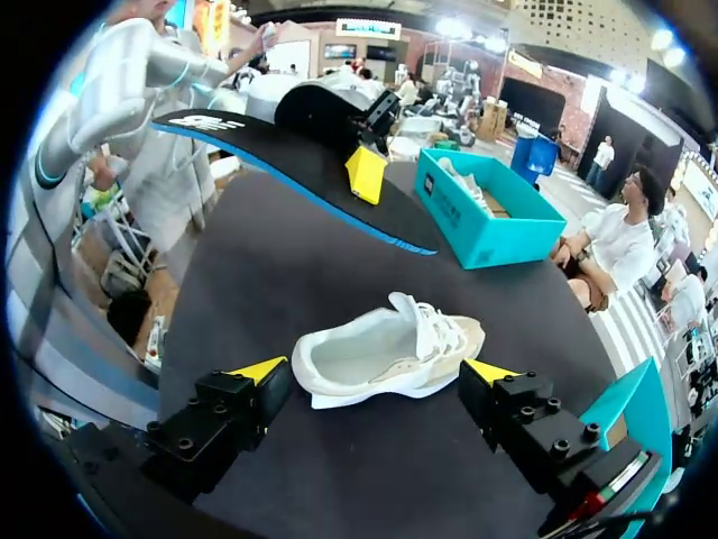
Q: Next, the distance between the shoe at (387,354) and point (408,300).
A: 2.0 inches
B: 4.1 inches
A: B: 4.1 inches
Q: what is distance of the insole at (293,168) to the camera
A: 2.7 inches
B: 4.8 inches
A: B: 4.8 inches
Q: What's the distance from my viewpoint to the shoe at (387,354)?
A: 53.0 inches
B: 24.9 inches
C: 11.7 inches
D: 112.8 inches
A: C: 11.7 inches
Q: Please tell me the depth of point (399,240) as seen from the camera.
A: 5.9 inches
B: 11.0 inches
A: A: 5.9 inches
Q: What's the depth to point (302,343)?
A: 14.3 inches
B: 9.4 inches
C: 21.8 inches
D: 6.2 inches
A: B: 9.4 inches
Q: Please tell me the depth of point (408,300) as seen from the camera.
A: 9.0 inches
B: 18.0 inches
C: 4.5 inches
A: A: 9.0 inches
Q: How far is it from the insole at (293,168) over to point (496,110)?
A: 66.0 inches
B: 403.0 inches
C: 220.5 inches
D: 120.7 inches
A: C: 220.5 inches
